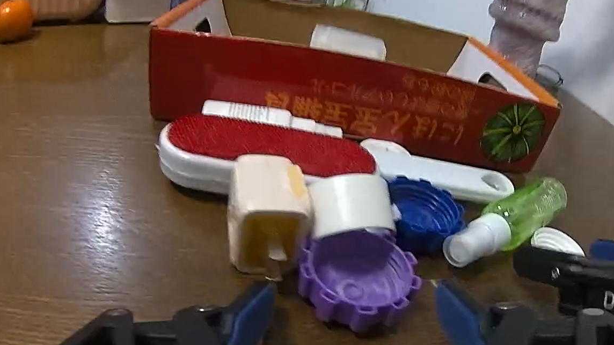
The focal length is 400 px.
The distance from the red cardboard box at pixel [443, 96] to the purple cap at pixel [357, 278] is 7 inches.
Edge to edge, the purple cap at pixel [357, 278] spans 2 inches.
The photo places the purple cap at pixel [357, 278] at a depth of 7 inches.
